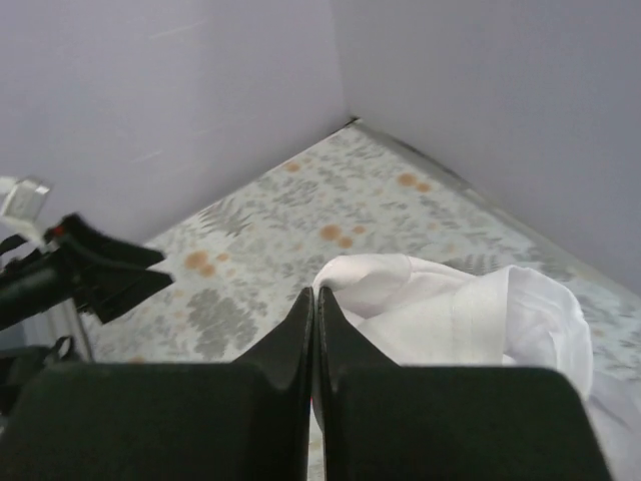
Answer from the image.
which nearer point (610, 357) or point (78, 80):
point (610, 357)
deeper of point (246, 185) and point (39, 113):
point (246, 185)
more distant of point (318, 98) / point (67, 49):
point (318, 98)
